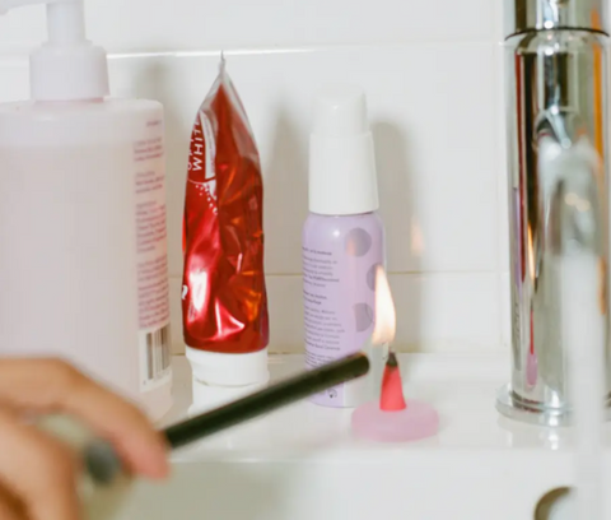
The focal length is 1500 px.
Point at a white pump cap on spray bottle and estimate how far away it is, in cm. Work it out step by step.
Pixel: (341, 154)
Endpoints: (339, 86), (344, 214)
Apparent size = sqrt((344 - 339)**2 + (214 - 86)**2) = 128 px
Actual size ~ 4.9 cm
Distance from the camera = focal length * actual size / apparent size = 1500 * 4.9 / 128 = 57.4 cm
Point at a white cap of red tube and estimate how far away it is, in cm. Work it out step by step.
Pixel: (225, 376)
Endpoints: (194, 385), (266, 365)
Apparent size = sqrt((266 - 194)**2 + (385 - 365)**2) = 75 px
Actual size ~ 2.9 cm
Distance from the camera = focal length * actual size / apparent size = 1500 * 2.9 / 75 = 58.0 cm
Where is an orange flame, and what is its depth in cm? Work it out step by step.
Pixel: (383, 310)
Endpoints: (381, 267), (385, 342)
Apparent size = sqrt((385 - 381)**2 + (342 - 267)**2) = 75 px
Actual size ~ 2.8 cm
Distance from the camera = focal length * actual size / apparent size = 1500 * 2.8 / 75 = 56.0 cm
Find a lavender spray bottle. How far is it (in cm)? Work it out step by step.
Pixel: (340, 237)
Endpoints: (337, 405), (343, 87)
Apparent size = sqrt((343 - 337)**2 + (405 - 87)**2) = 318 px
Actual size ~ 12.3 cm
Distance from the camera = focal length * actual size / apparent size = 1500 * 12.3 / 318 = 58.0 cm
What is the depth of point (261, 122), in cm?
63.8
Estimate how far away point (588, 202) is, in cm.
52.9
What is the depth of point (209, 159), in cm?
57.9
